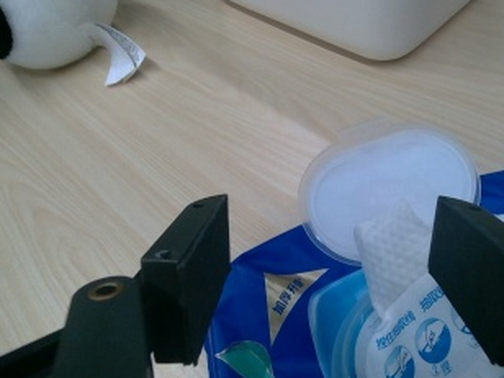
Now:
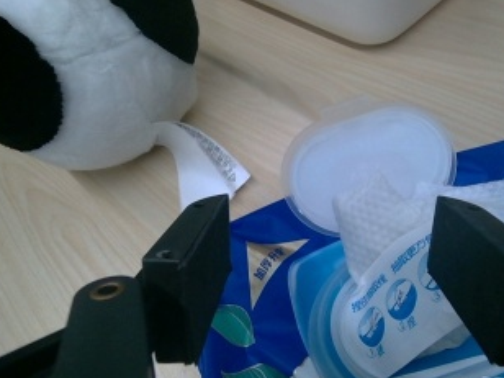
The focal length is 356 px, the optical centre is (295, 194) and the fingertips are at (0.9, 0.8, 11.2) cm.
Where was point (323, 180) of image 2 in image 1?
[342, 206]
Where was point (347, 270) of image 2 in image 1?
[370, 303]
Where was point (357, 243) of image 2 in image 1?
[381, 275]
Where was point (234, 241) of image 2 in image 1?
[252, 271]
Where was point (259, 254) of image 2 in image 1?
[278, 286]
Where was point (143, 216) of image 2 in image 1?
[150, 236]
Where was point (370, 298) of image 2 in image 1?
[397, 336]
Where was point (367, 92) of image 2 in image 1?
[383, 111]
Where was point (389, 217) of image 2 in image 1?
[416, 250]
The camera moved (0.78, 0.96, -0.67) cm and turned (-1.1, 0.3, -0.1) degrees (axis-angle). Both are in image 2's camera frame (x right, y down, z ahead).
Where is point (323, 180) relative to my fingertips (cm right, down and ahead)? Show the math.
Same point in image 1: (342, 206)
Lens distortion: small
Without the rotation = (342, 206) rotated by (1.1, -0.3, 0.1) degrees = (340, 199)
Disparity in y = 199 - 180 = 19 px
Pixels from centre = 199 - 194 = 5 px
Depth = (focal length × move down - pixels from centre × move ahead) / disparity = (356 × 0.96 - 5 × (-0.67)) / 19 = (341.76 - (-3.35)) / 19 = 345.11 / 19 = 18.2 cm
Right of the camera = (x - centre x) × depth / focal length = (323 - 295) × 18.2 / 356 = 1.4 cm
Down from the camera = (y - centre y) × depth / focal length = (180 - 194) × 18.2 / 356 = -0.7 cm
Offset = (right, down, depth) - fingertips = (1.4, -0.7, 18.2) - (0.9, 0.8, 11.2) = (0.5, -1.5, 7.0) cm
Between the fingers? no
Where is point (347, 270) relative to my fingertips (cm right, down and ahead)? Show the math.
Same point in image 1: (370, 303)
Lens distortion: small
Without the rotation = (370, 303) rotated by (1.1, -0.3, 0.1) degrees = (367, 296)
Disparity in y = 296 - 270 = 26 px
Pixels from centre = 296 - 194 = 102 px
Depth = (focal length × move down - pixels from centre × move ahead) / disparity = (356 × 0.96 - 102 × (-0.67)) / 26 = (341.76 - (-68.34)) / 26 = 410.1 / 26 = 15.8 cm
Right of the camera = (x - centre x) × depth / focal length = (347 - 295) × 15.8 / 356 = 2.3 cm
Down from the camera = (y - centre y) × depth / focal length = (270 - 194) × 15.8 / 356 = 3.4 cm
Offset = (right, down, depth) - fingertips = (2.3, 3.4, 15.8) - (0.9, 0.8, 11.2) = (1.4, 2.6, 4.6) cm
Between the fingers? no
